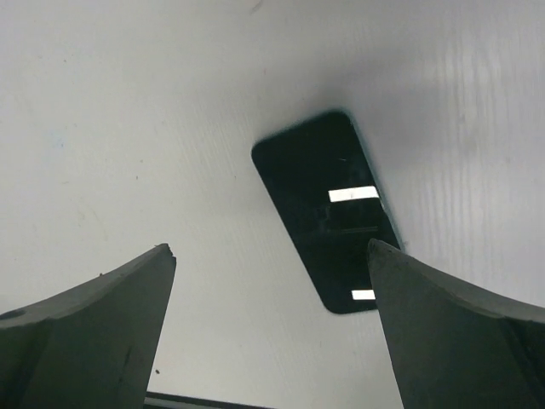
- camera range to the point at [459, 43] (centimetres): 16
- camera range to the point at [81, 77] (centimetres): 25
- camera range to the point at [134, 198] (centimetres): 28
